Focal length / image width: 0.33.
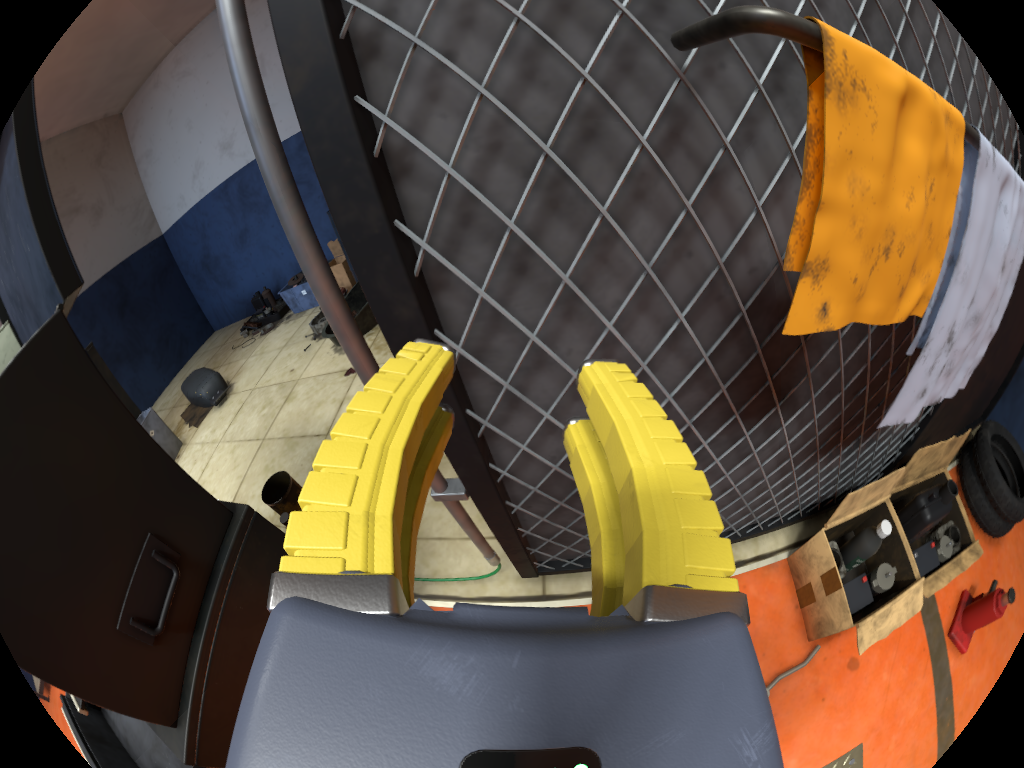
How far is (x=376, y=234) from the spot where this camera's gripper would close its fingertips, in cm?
15.1

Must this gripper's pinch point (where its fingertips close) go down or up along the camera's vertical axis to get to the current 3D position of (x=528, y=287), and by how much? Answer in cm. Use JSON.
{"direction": "up", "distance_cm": 8.3}

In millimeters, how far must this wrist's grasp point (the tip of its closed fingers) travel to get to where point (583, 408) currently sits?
219

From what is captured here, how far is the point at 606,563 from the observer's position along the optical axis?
3.62 inches

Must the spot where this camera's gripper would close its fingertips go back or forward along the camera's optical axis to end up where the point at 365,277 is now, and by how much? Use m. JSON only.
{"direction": "forward", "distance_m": 0.076}

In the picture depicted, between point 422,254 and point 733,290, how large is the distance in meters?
0.242

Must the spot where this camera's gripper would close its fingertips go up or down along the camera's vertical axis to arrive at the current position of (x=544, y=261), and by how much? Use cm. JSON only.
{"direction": "up", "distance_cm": 9.9}

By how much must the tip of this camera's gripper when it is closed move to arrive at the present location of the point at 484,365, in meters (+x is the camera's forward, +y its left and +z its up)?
(0.169, 0.026, 0.024)

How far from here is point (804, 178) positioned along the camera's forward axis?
101 millimetres

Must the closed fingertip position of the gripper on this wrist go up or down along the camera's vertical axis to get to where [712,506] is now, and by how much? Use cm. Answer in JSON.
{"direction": "down", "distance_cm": 2.4}

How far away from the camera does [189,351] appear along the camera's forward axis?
242.9 centimetres

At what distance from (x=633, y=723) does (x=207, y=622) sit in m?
0.378

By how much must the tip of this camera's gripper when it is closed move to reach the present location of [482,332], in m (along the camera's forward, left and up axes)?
(0.144, 0.026, 0.051)

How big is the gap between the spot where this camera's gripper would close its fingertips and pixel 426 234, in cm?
14.2

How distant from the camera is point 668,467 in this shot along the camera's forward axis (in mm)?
86

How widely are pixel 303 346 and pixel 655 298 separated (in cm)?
206.4

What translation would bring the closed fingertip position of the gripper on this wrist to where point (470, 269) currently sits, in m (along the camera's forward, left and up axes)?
(0.105, 0.032, 0.095)

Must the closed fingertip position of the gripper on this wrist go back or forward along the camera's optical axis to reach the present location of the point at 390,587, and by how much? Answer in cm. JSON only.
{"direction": "back", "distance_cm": 9.7}

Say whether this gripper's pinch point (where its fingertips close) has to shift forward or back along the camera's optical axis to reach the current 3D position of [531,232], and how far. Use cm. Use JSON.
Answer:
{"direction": "forward", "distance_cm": 8.4}

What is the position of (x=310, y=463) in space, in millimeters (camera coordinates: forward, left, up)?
(1073, 730, -288)
